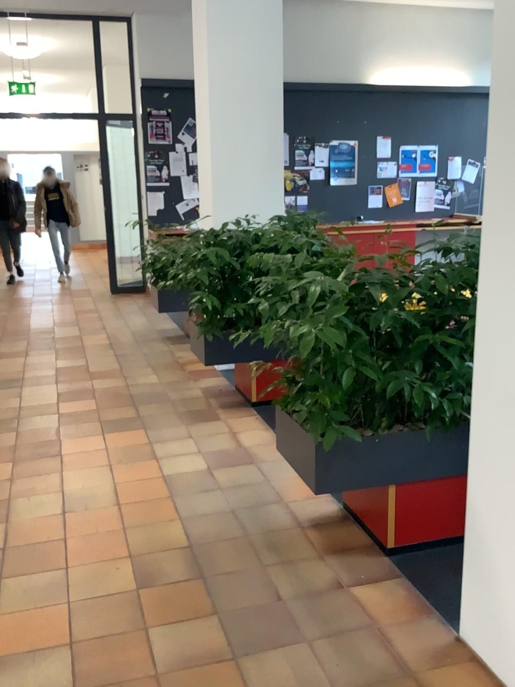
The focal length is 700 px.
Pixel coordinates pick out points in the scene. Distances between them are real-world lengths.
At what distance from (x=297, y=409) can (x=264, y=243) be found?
83 cm

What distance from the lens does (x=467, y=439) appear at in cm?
231

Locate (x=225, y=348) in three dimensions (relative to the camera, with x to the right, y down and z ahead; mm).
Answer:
(-217, 29, 4745)

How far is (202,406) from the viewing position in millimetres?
4650

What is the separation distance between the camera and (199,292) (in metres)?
4.62

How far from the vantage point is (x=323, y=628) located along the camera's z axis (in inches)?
93.7

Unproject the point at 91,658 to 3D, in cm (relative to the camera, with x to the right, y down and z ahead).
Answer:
(-54, 102, 227)

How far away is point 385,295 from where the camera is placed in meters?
2.69

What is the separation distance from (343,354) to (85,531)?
1422 mm

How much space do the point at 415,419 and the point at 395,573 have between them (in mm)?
603

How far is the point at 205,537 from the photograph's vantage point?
9.88ft

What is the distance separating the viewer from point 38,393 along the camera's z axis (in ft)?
16.2

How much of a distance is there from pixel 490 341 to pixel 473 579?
0.79 m

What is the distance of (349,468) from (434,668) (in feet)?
2.51

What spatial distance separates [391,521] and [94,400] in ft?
8.31

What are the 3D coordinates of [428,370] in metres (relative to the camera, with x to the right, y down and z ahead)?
(0.69, 0.11, 2.83)

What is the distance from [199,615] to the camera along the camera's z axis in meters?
2.47

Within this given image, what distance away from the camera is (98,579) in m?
2.70
